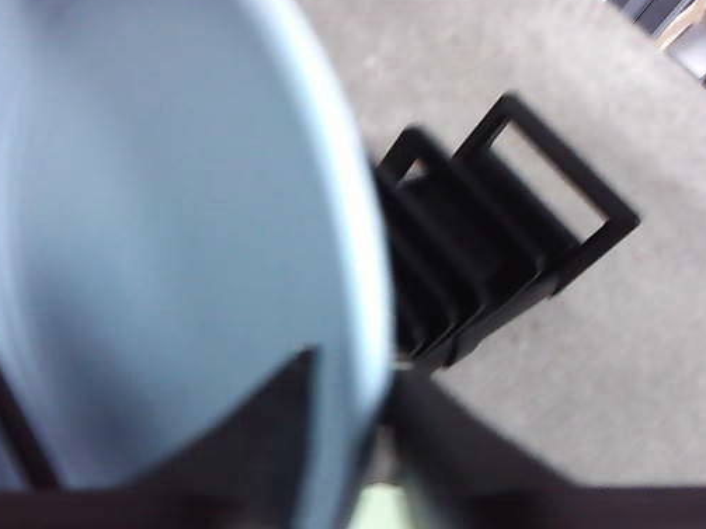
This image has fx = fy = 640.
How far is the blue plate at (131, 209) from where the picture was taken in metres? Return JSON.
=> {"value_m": 0.199}
